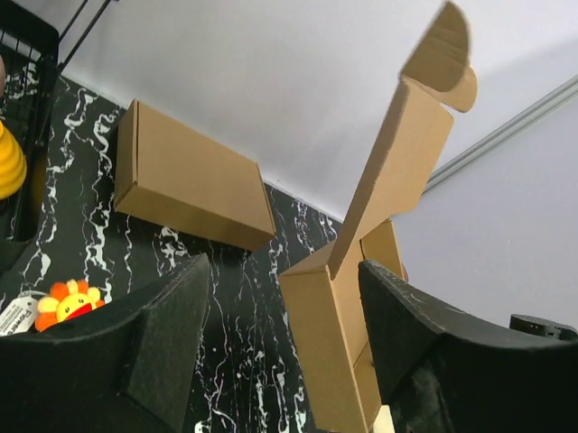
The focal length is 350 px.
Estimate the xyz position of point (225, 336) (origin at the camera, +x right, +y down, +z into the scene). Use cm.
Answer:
(-9.1, 16.5, 49.4)

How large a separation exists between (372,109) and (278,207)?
302 mm

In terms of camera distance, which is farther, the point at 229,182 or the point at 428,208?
the point at 428,208

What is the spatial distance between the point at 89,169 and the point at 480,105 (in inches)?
33.18

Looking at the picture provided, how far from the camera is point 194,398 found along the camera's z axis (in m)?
0.41

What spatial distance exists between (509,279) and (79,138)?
88.8cm

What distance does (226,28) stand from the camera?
574mm

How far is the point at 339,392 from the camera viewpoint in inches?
14.05

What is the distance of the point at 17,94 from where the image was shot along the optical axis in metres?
0.47

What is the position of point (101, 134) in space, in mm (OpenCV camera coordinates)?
(-291, -131, 539)

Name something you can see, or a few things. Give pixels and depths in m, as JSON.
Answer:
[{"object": "box", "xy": [330, 353], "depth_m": 0.352}]

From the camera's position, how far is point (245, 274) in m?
0.60

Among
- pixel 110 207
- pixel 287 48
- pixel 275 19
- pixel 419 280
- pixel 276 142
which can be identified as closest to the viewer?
pixel 110 207

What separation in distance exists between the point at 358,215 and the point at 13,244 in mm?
295

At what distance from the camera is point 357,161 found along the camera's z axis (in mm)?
892

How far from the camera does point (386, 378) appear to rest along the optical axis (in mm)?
107

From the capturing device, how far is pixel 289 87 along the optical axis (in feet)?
2.25

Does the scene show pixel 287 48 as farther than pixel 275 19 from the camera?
Yes
